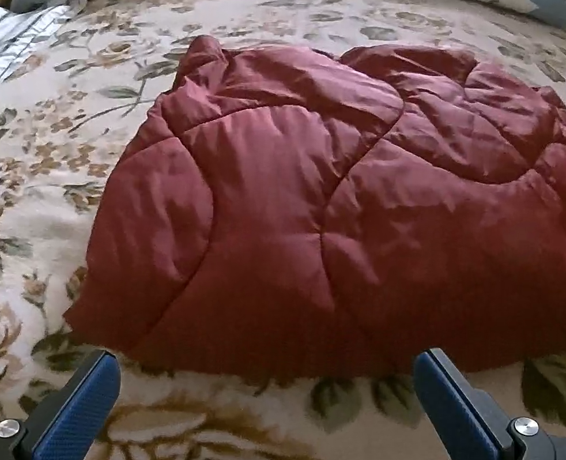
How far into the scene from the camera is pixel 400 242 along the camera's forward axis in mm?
188

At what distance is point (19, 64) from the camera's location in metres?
0.580

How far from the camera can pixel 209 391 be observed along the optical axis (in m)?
0.214

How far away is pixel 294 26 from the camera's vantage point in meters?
0.570

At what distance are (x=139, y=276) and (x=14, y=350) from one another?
0.171m

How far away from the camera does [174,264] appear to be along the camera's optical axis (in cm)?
18.7

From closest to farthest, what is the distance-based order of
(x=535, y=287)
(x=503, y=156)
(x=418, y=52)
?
(x=535, y=287)
(x=503, y=156)
(x=418, y=52)

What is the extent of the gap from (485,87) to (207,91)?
254 millimetres

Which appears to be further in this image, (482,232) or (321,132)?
(321,132)

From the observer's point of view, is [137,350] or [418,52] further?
[418,52]

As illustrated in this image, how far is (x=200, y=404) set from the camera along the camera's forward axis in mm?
209

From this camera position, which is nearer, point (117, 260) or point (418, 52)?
point (117, 260)

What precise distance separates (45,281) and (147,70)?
1.213ft

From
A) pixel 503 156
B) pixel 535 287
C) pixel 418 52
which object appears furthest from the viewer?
pixel 418 52

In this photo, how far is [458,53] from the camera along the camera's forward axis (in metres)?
0.302

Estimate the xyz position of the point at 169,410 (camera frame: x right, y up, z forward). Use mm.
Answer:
(-74, -119, 206)

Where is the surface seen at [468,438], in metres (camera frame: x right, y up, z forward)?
(0.047, -0.051, 0.069)

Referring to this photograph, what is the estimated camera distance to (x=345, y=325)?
17.8 centimetres

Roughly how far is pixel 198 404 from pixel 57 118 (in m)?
0.454

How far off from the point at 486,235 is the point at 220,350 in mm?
166

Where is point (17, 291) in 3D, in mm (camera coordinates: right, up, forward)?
(-248, -56, 262)

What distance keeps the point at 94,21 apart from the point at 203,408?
872 mm

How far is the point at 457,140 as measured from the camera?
22.3 cm
